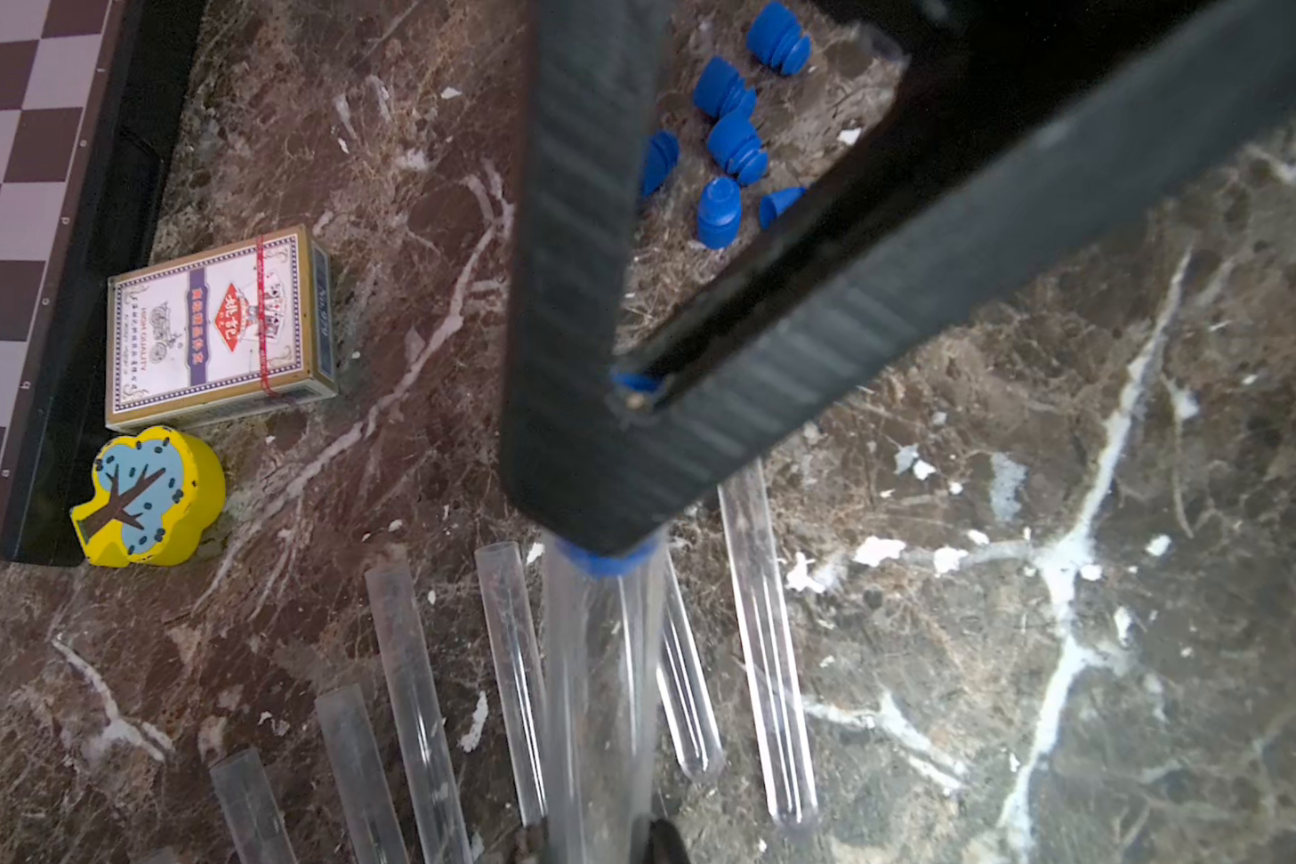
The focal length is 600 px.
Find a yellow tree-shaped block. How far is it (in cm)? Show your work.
Pixel: (147, 497)
Endpoints: (91, 499), (224, 494)
Apparent span = √((224 - 91)² + (499 - 494)²) = 133 px
Actual span ≈ 5.0 cm
Depth = focal length × actual span / apparent span = 600 × 5.0 / 133 = 22.6 cm
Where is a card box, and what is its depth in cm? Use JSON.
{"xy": [221, 329], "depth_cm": 22.7}
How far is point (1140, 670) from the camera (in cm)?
17.3
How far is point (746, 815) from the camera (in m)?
0.186
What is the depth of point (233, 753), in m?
0.221
